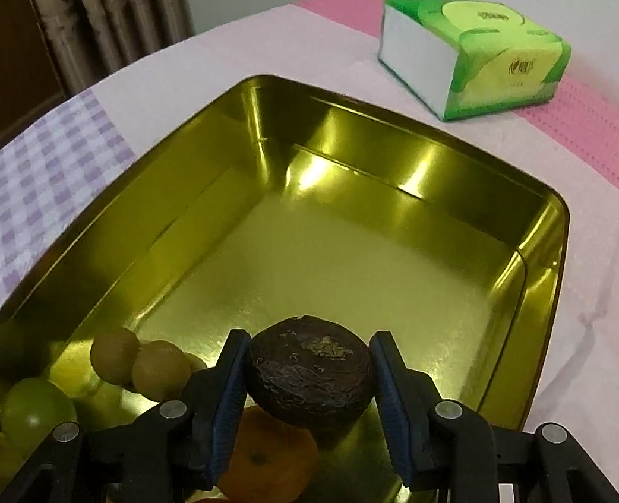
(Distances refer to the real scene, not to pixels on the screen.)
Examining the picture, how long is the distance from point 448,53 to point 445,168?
3.73 inches

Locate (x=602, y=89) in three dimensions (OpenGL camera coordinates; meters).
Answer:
(0.306, 0.167, -0.263)

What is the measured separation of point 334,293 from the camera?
16.2cm

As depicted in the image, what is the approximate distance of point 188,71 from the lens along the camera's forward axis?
279mm

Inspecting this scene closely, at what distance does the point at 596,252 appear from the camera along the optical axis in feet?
0.556

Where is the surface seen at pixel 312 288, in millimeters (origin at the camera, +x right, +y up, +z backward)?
(1, -16, -163)

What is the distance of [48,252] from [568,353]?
23.6 cm

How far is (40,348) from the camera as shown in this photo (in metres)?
0.131

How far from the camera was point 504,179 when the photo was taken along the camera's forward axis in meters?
0.144

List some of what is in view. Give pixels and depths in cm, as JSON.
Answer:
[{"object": "green tissue box", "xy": [477, 50], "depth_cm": 18.6}, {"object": "green fruit", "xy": [37, 406], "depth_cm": 10.4}, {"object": "dark brown round fruit", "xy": [310, 373], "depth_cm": 9.6}, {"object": "gold tray", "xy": [553, 252], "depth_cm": 12.5}]

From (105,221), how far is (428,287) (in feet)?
0.484

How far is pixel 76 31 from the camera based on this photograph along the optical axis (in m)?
0.680

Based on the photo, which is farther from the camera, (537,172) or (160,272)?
(537,172)

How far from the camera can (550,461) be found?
0.056 metres

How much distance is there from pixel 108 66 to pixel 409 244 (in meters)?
0.997

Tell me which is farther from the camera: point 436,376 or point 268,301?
point 268,301

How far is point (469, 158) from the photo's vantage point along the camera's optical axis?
14.9cm

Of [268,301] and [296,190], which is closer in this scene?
[268,301]
